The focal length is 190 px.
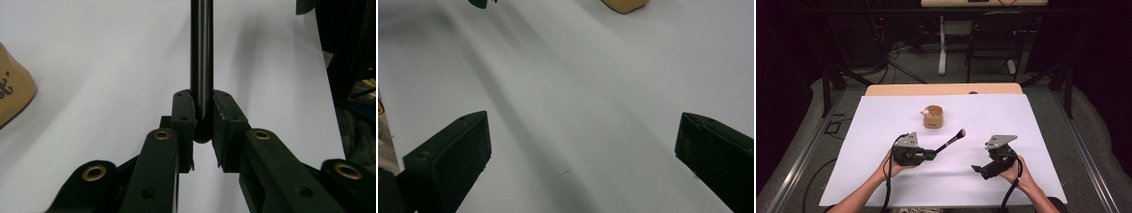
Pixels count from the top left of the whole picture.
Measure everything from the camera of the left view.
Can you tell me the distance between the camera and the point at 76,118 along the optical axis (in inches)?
6.96

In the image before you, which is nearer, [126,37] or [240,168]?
[240,168]

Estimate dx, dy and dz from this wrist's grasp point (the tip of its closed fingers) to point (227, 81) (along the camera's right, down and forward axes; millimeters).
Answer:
(37, -36, 114)

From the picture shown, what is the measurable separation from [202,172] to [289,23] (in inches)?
12.03

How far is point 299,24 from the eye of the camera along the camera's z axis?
1.081 ft

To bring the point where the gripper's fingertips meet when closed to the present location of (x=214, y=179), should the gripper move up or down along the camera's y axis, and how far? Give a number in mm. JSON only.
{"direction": "down", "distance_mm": 53}

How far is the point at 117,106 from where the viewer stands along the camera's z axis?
0.623ft

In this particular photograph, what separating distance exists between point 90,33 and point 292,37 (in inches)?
11.72

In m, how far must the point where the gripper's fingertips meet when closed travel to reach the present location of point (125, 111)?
0.10

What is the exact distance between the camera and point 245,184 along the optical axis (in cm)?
7.4

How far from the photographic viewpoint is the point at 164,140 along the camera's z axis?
0.07 m

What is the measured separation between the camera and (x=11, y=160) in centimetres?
14.9

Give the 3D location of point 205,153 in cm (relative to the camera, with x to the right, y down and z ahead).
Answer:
(1.6, 4.2, 16.9)

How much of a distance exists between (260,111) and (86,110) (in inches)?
6.89

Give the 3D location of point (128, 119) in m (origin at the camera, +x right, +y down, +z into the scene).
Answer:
(-0.055, 0.013, 0.182)

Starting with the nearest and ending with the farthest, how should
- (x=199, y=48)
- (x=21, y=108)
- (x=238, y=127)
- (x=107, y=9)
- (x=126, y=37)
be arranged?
(x=238, y=127) → (x=199, y=48) → (x=21, y=108) → (x=126, y=37) → (x=107, y=9)

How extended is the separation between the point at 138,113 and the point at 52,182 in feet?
0.28

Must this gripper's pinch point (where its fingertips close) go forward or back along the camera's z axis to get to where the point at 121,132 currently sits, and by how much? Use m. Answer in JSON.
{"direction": "forward", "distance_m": 0.060}

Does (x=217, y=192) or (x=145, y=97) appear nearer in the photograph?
(x=217, y=192)

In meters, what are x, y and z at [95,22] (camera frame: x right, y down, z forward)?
(-0.130, -0.119, 0.272)

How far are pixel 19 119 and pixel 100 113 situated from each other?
69 mm

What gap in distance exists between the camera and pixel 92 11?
0.947ft

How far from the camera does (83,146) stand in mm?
162

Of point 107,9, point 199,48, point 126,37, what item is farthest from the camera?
point 107,9

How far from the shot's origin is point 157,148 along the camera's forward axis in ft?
0.22

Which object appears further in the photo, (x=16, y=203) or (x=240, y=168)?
(x=16, y=203)

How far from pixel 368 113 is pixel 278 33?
164mm
